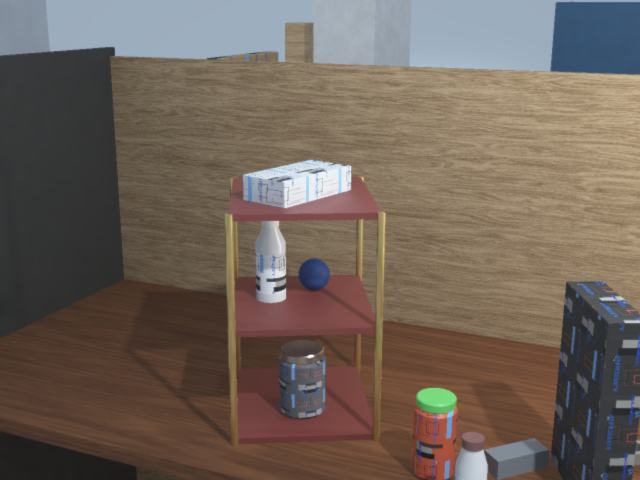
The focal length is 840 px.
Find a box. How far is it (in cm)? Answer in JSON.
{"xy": [296, 183], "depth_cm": 130.9}
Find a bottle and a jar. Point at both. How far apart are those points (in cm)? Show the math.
Bottle: at (471, 458), depth ~ 111.5 cm
Jar: at (434, 434), depth ~ 123.4 cm
Gap in the image plane ~ 3.3 cm
Depth gap = 123.4 - 111.5 = 11.9 cm
Distance = sqrt(gap in the image plane**2 + depth gap**2) = sqrt(3.3**2 + 11.9**2) = 12.3 cm
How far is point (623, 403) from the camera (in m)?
1.120
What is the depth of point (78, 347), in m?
1.742
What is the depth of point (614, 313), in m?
1.118
